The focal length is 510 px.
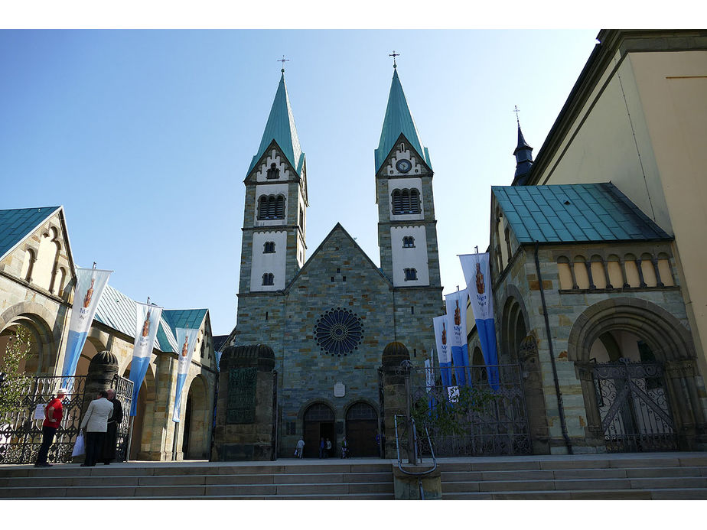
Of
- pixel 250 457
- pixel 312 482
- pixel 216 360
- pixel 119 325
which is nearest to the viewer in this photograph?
pixel 312 482

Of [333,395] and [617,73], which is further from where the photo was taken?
[333,395]

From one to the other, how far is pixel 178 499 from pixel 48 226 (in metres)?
14.7

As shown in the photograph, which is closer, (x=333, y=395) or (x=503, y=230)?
(x=503, y=230)

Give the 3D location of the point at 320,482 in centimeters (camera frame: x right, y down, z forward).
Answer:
(-60, 391, 920)

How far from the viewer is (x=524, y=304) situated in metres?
15.2

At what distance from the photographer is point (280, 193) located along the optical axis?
38.0 m

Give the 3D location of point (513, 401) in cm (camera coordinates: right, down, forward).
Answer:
(458, 391, 1466)

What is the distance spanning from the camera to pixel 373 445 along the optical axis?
2886 centimetres

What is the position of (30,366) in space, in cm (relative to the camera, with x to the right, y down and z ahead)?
(-1122, 353, 1775)

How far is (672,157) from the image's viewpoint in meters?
15.9

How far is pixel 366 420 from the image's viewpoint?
97.0 ft

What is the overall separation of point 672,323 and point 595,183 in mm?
7521

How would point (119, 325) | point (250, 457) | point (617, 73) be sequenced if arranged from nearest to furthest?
point (250, 457) → point (617, 73) → point (119, 325)

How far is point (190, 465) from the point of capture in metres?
10.1

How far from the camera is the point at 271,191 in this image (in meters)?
38.2

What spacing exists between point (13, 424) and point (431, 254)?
25.1 metres

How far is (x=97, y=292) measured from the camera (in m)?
20.2

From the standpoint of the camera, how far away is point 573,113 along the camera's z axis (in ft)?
71.0

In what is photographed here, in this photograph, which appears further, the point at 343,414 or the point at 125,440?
the point at 343,414

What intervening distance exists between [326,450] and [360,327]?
7.44 m

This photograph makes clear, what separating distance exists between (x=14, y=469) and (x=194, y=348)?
71.6ft

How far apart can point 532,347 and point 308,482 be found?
7.61 metres
